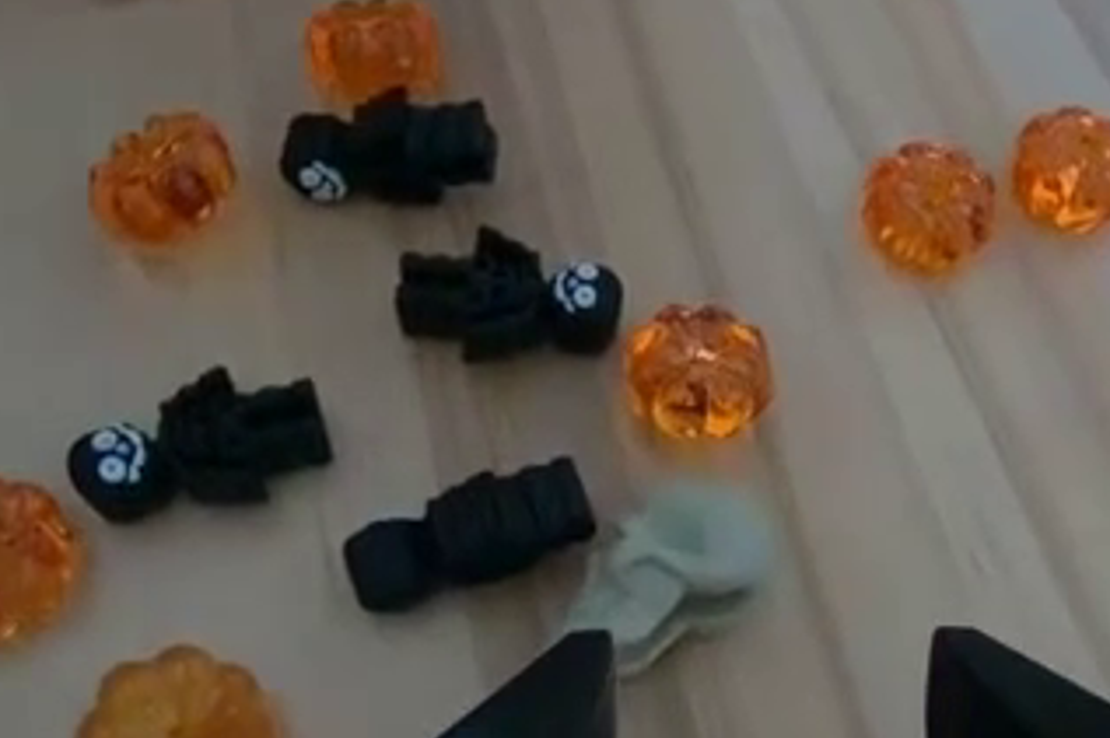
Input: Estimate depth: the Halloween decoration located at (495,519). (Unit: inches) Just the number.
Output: 6
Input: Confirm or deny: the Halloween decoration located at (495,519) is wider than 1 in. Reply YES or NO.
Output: NO
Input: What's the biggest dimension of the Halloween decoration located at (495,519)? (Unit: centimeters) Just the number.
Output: 3
